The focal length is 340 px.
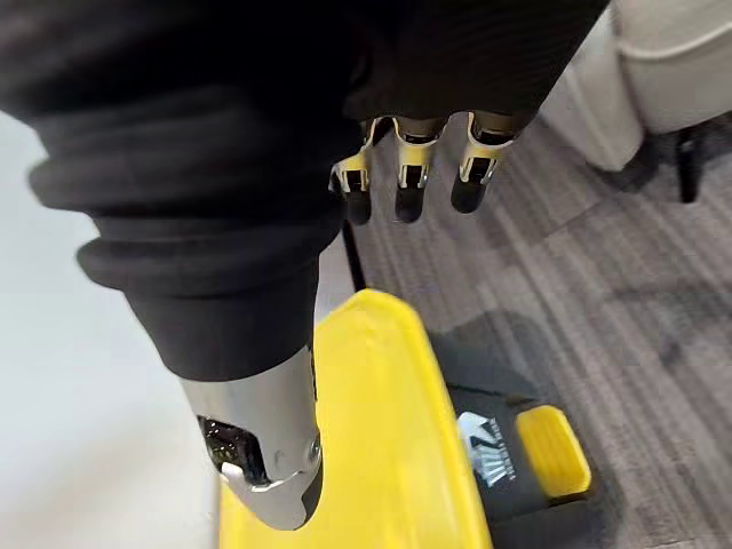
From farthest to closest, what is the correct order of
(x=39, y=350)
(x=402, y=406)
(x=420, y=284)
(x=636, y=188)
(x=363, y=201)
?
1. (x=420, y=284)
2. (x=636, y=188)
3. (x=39, y=350)
4. (x=402, y=406)
5. (x=363, y=201)

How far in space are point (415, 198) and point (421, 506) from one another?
19.9cm

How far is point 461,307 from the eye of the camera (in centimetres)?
74.2

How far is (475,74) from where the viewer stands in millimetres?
62

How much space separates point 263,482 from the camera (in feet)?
0.213

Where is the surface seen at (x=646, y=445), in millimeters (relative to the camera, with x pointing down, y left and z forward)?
(220, -400, 469)

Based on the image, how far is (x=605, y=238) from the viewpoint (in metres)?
0.592

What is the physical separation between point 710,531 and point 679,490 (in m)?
0.052

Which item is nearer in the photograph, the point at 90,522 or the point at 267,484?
the point at 267,484

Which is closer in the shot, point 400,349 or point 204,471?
point 400,349

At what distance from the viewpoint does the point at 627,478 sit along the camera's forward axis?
470 mm

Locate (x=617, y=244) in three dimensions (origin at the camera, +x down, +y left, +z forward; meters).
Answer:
(-0.071, -0.437, 0.577)

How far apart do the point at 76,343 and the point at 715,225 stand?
88.5 cm

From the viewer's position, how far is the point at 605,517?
47.1 centimetres

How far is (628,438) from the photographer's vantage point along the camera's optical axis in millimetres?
484

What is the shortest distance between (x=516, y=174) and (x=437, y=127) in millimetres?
698

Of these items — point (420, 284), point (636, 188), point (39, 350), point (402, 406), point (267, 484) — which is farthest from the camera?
point (420, 284)

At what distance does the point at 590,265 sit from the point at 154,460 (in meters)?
0.715

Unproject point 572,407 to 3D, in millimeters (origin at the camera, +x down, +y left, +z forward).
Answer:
(192, -341, 542)

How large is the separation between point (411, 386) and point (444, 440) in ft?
0.149

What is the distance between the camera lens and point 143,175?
0.136ft

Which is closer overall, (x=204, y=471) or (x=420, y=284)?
(x=204, y=471)

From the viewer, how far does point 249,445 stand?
0.196ft
